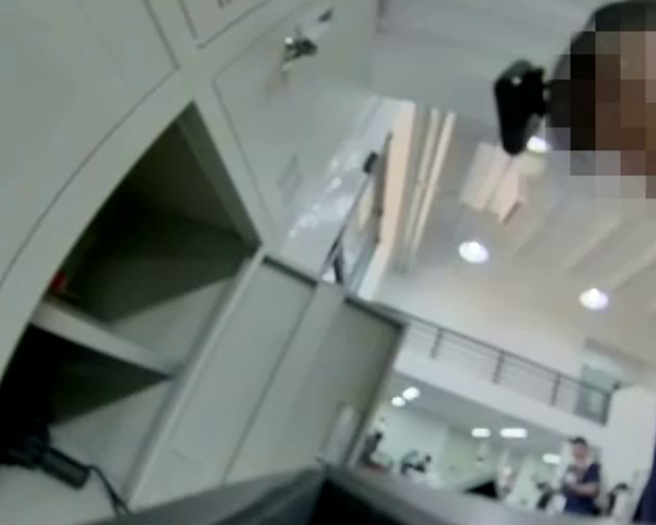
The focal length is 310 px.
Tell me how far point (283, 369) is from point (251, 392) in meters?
0.053

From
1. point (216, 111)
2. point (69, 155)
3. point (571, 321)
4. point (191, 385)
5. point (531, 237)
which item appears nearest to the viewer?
point (69, 155)

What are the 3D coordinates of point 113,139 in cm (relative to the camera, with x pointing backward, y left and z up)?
(-19.6, 15.0, 9.2)

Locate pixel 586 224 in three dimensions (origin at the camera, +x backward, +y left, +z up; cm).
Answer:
(-402.0, -383.8, 68.3)

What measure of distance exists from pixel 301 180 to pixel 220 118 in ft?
0.740

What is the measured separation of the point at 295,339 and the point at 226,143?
0.862 feet

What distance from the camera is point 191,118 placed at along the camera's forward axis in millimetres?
269

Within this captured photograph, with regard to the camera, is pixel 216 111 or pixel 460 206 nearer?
pixel 216 111

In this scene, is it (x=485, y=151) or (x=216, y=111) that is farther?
(x=485, y=151)

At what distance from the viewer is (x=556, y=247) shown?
463.0 cm

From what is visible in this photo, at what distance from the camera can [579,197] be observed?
3773 mm

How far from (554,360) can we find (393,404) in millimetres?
3376

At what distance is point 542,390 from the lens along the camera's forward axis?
5.155 meters

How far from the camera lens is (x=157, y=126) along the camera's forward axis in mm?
228

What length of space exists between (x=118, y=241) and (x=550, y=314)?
6.978 meters

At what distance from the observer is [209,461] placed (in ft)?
1.135

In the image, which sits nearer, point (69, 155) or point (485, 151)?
point (69, 155)

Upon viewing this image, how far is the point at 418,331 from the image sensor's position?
5965mm

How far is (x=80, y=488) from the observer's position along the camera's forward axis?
0.285m

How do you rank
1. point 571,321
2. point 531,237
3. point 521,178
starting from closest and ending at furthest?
point 521,178, point 531,237, point 571,321

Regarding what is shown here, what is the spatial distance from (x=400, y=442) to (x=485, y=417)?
1735 millimetres

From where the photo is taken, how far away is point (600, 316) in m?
4.968

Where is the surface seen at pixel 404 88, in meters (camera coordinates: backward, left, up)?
(-1.458, -0.367, 0.851)
